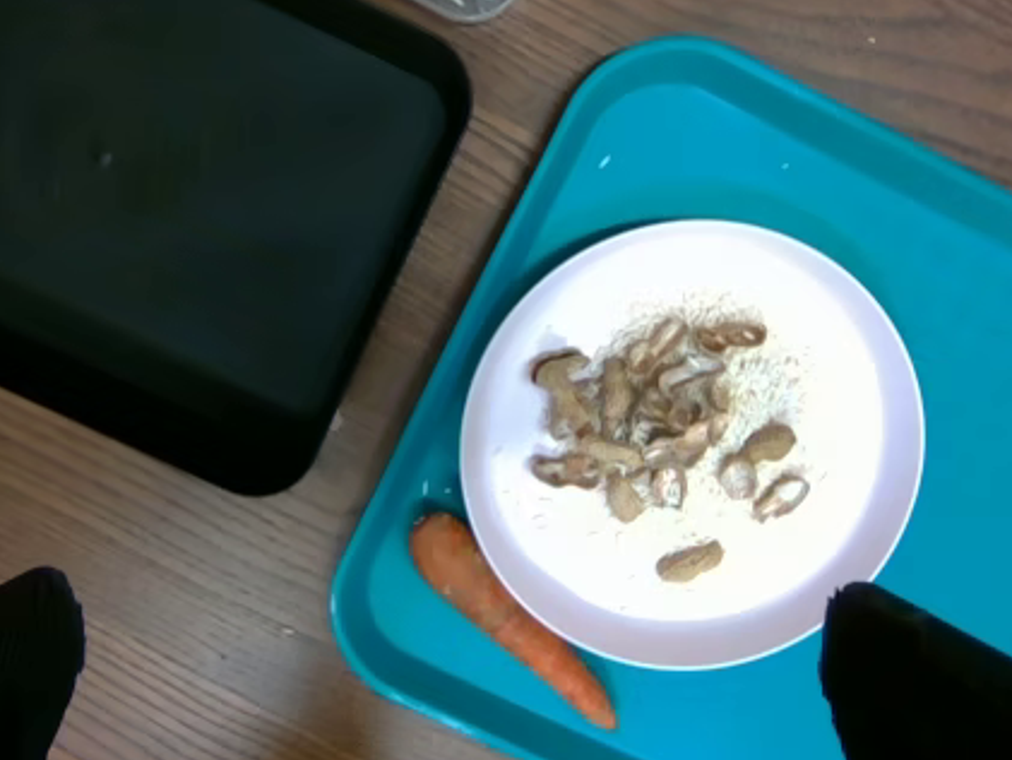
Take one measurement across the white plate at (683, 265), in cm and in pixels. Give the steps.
Actual size ≈ 18.4 cm
Opposite edges: (528, 607), (854, 281)
Size in pixels = √((854 - 528)² + (607 - 281)²) = 461 px
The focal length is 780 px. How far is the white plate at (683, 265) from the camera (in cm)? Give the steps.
Depth = focal length × actual size / size in pixels = 780 × 18.4 / 461 = 31.1 cm
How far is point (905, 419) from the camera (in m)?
0.31
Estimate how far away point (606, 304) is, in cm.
31.8
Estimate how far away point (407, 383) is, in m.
0.33
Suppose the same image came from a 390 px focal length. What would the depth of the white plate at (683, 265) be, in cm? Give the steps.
Depth = focal length × actual size / size in pixels = 390 × 18.4 / 461 = 15.6 cm
